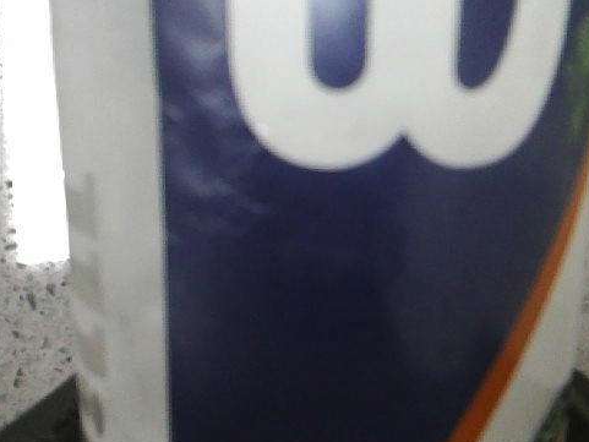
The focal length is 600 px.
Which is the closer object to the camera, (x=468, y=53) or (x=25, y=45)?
(x=468, y=53)

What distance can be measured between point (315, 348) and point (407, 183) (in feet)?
0.065

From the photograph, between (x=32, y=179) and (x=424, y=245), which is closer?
(x=424, y=245)

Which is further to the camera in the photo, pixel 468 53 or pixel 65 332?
pixel 65 332

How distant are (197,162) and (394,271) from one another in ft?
0.076

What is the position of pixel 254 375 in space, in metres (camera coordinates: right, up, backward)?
(-0.004, -0.016, -0.064)

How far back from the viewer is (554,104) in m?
0.065

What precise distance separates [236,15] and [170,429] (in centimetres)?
4.5

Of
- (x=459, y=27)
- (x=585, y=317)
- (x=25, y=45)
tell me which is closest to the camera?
(x=459, y=27)

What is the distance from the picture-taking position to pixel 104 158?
0.063 metres

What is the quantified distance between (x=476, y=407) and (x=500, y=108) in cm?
3.4

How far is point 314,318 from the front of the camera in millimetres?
63

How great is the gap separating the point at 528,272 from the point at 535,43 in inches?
0.98

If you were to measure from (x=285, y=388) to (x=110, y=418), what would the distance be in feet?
0.074

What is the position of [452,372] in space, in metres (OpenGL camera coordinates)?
(0.018, -0.017, -0.067)

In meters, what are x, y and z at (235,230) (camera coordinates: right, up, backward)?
(-0.006, -0.001, -0.061)

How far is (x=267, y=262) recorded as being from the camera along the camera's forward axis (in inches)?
2.42

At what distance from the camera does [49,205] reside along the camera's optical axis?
0.140m

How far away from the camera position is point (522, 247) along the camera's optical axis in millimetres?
67

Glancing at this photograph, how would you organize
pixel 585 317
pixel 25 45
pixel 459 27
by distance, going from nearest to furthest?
1. pixel 459 27
2. pixel 25 45
3. pixel 585 317

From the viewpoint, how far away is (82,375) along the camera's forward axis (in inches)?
3.06

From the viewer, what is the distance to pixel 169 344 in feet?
0.214

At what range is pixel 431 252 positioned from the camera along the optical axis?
2.51 inches
